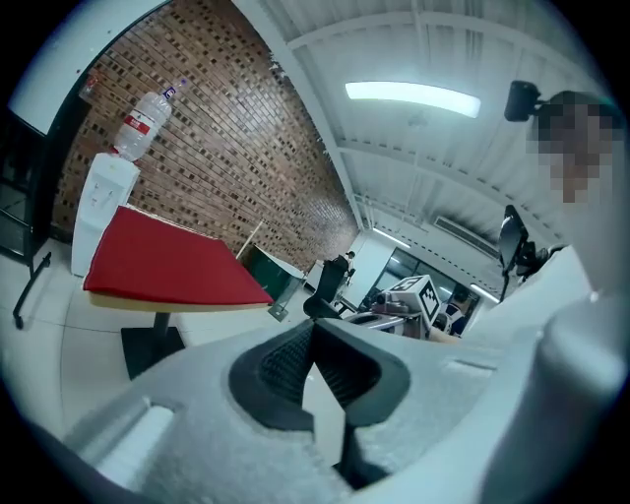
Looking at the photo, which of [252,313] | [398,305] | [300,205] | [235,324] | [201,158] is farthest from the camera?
[300,205]

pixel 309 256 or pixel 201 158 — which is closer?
pixel 201 158

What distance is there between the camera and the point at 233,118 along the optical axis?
1.017 m

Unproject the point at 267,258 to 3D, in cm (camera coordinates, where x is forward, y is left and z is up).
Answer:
(182.1, 61.1, -12.1)

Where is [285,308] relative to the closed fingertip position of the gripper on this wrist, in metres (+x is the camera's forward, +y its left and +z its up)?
(2.099, 0.475, -0.882)

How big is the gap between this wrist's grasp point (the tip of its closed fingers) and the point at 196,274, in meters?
0.539

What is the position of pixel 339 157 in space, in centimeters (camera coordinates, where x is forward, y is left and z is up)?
(243.6, -41.9, 164.2)

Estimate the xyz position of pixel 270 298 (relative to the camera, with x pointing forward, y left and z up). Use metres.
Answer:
(0.630, 0.203, -0.223)

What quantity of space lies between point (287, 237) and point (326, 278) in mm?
1117

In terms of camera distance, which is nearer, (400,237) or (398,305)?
(398,305)

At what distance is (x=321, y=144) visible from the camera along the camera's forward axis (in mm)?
1992

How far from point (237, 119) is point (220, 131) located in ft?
0.688

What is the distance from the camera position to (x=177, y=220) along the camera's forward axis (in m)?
1.105

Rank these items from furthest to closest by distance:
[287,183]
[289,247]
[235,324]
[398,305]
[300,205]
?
[289,247], [300,205], [287,183], [235,324], [398,305]

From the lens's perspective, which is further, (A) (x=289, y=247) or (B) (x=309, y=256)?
(B) (x=309, y=256)

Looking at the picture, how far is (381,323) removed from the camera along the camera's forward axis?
0.570ft

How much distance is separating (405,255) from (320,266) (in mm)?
2961

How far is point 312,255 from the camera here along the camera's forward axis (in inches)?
136.49

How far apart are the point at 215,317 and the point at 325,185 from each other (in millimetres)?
2537

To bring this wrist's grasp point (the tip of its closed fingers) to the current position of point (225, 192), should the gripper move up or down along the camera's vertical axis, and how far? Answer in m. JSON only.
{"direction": "up", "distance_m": 0.641}

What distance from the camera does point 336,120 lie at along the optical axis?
193.5 centimetres

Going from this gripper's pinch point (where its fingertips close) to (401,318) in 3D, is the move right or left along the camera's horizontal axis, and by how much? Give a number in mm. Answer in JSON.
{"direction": "right", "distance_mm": 112}

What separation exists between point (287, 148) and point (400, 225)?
3.584 meters

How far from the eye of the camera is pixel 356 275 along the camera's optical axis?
4.826 metres

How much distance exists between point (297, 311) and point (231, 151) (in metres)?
2.369

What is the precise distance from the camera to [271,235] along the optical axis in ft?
7.143

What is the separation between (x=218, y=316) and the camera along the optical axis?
121.3 centimetres
